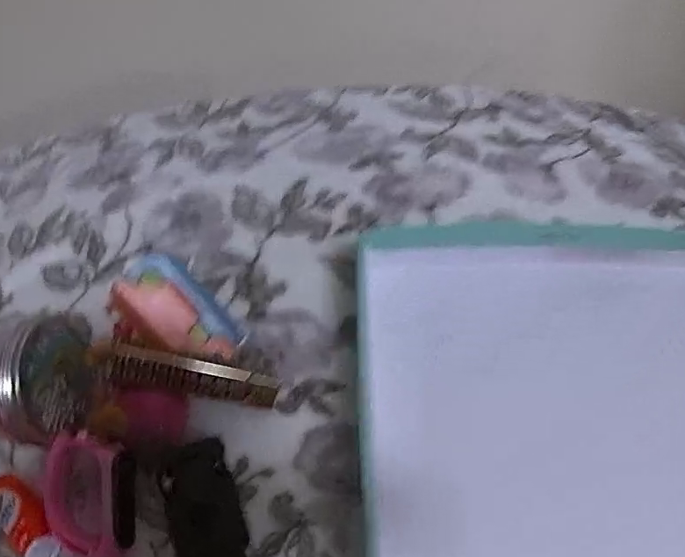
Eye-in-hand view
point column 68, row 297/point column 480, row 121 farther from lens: Point column 480, row 121.
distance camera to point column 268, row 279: 32.3 centimeters.
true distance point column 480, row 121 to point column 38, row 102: 45.5 centimeters.
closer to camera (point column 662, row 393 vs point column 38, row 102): Point column 662, row 393.
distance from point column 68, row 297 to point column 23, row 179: 22.3 centimeters.
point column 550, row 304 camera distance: 28.6 centimeters.
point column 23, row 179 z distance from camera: 47.5 centimeters.
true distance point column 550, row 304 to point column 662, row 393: 7.9 centimeters.
